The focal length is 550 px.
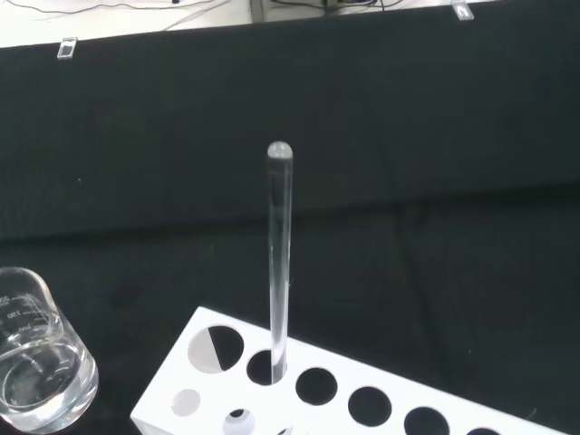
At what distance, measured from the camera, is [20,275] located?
1.116 ft

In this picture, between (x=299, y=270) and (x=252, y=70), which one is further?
(x=252, y=70)

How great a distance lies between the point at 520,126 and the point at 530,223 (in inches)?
5.13

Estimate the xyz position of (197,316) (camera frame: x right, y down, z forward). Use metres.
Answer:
(-0.055, 0.057, 0.319)

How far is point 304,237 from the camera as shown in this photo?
468 mm

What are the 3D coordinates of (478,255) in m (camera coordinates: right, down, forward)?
(0.149, 0.029, 0.446)

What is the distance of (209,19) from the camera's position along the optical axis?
2.20m

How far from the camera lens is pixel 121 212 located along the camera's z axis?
49.8 cm

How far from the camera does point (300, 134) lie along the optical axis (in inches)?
22.06

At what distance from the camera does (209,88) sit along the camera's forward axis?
2.042 ft

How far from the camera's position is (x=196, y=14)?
2235 mm

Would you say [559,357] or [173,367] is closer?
[173,367]

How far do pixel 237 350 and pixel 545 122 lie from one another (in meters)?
0.40

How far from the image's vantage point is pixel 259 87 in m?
0.62

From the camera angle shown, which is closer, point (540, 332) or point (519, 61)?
point (540, 332)

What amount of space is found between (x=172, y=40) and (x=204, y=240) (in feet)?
1.11

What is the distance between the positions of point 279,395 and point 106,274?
0.23 metres
